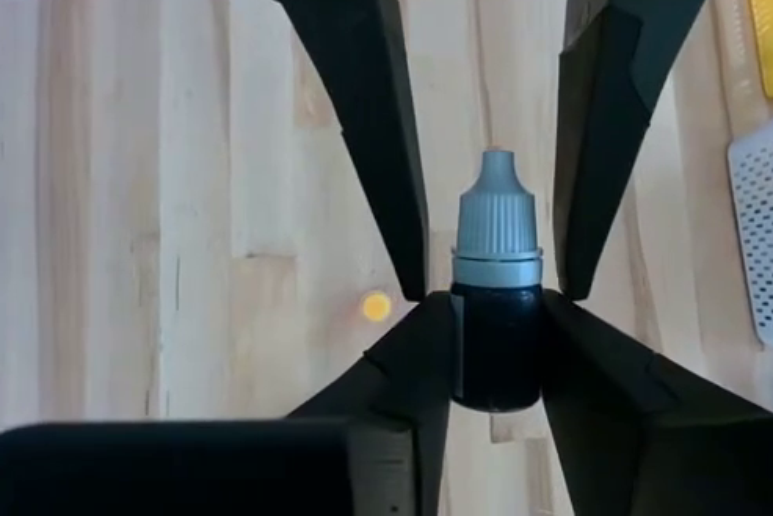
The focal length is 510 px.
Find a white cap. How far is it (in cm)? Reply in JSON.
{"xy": [497, 254], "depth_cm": 9.3}
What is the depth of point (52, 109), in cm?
34.1
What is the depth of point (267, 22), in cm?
37.4
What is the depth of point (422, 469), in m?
0.068
